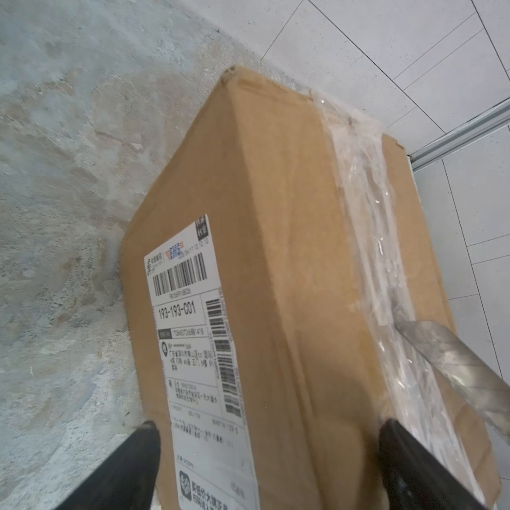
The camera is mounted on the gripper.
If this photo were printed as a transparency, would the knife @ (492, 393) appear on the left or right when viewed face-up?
right
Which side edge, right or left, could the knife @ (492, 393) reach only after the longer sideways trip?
left
